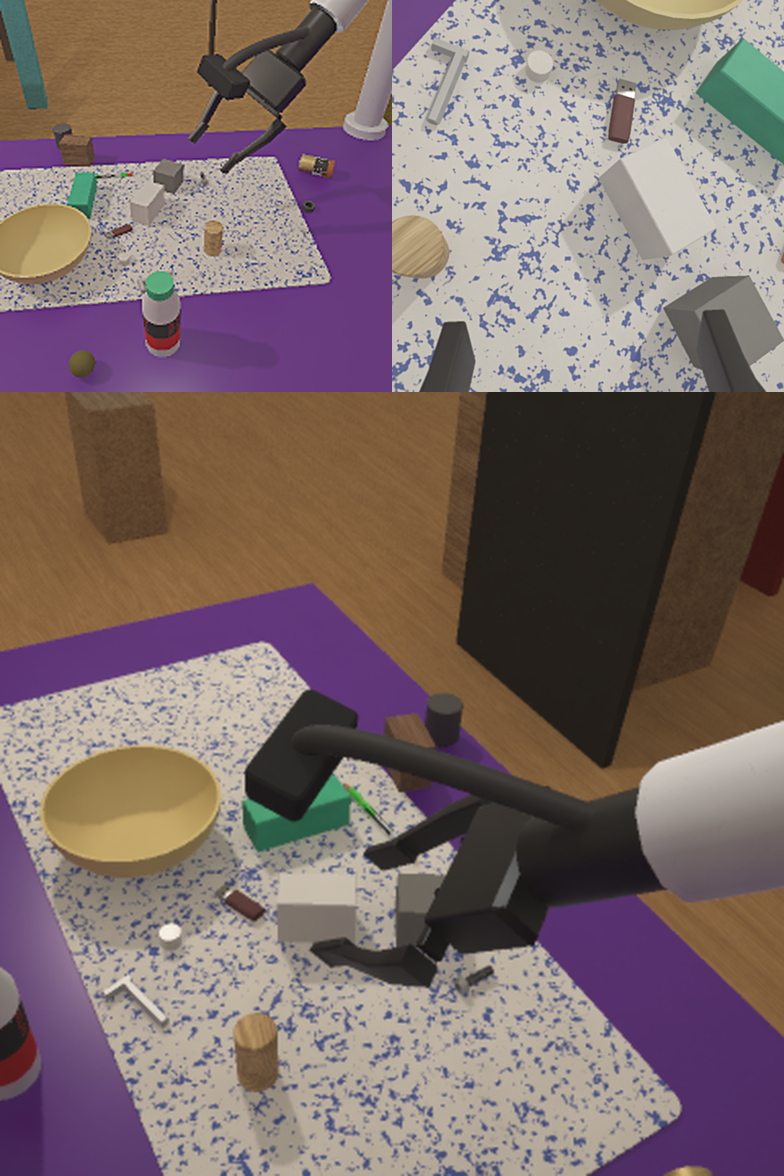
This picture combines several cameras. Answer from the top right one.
Operator: Say the depth of the hex key at 447,78.
Robot: 250 mm
Operator: Say the depth of the block at 657,201.
Robot: 229 mm
Operator: Say the depth of the cylinder at 413,247.
Robot: 187 mm
Operator: Say the depth of the spot at 530,149.
Robot: 262 mm
Operator: Say the depth of the USB stick at 622,112.
Robot: 274 mm
Operator: Say the depth of the cap at 539,66.
Robot: 262 mm
Operator: What's the distance from my viewpoint to the spot at 491,55?
Robot: 268 mm
